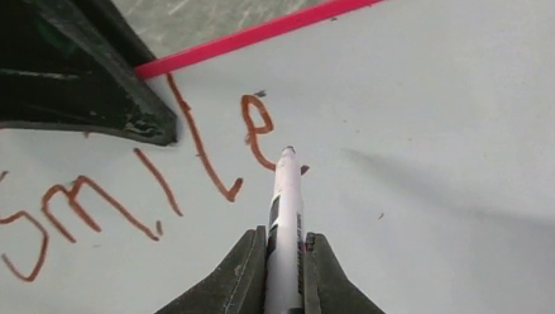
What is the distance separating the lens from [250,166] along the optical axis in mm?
227

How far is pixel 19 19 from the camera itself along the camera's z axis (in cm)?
19.4

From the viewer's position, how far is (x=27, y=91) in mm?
209

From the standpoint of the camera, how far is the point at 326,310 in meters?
0.090

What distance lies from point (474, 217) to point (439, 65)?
62 millimetres

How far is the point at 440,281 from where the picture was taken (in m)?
0.223

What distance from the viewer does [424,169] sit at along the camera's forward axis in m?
0.210

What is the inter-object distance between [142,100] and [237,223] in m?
0.065

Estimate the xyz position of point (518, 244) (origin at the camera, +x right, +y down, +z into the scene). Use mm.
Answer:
(95, 34, 209)

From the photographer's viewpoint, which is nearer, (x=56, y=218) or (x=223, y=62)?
(x=223, y=62)

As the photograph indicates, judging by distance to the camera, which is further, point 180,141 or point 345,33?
point 180,141

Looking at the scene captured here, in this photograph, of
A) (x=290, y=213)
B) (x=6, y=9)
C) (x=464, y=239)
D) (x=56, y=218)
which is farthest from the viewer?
(x=56, y=218)

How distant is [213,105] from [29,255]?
123mm

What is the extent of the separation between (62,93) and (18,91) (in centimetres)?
1.6

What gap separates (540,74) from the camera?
18.7cm

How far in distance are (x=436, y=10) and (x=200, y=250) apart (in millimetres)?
141

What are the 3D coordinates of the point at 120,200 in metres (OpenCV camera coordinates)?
(-0.069, 0.019, 0.246)

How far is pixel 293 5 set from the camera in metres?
0.474

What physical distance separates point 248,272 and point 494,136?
0.126 meters

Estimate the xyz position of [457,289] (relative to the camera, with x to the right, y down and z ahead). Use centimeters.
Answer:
(7.5, 5.5, 22.2)

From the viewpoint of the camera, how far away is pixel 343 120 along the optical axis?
0.692 ft

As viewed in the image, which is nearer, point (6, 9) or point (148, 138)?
point (6, 9)

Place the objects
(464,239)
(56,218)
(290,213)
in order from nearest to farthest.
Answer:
(290,213), (464,239), (56,218)
